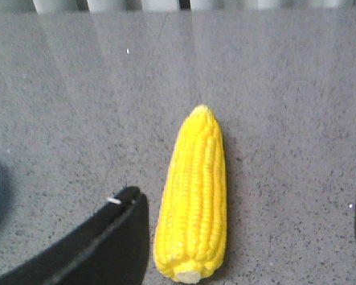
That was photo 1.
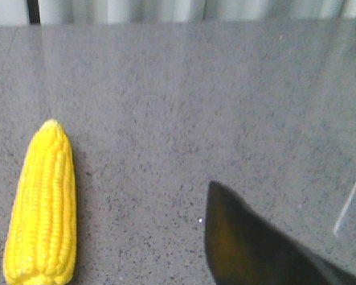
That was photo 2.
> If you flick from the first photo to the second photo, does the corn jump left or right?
left
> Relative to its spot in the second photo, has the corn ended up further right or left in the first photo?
right
